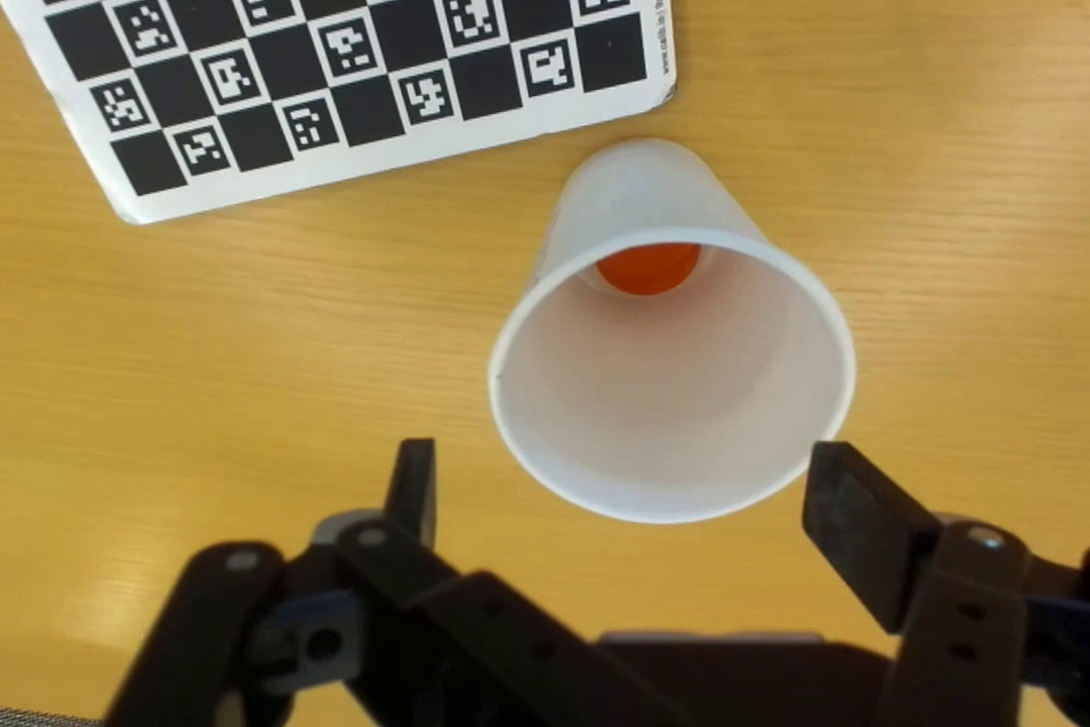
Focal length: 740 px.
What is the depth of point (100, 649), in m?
0.49
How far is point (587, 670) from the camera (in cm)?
8.1
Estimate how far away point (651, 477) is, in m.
0.21
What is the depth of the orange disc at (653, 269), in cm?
27.0
